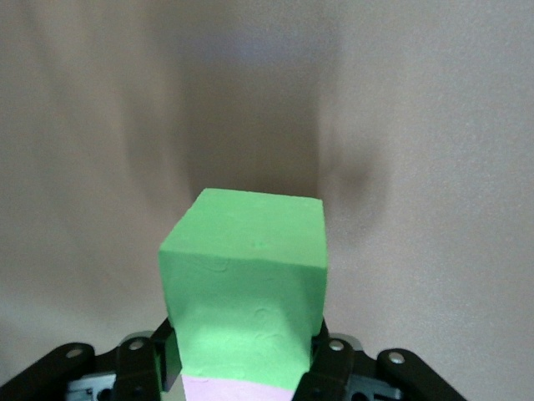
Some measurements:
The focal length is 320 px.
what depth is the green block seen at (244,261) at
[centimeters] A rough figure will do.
11 centimeters
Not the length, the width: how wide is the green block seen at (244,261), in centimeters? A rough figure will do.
6 centimeters
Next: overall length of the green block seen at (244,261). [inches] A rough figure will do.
3 inches
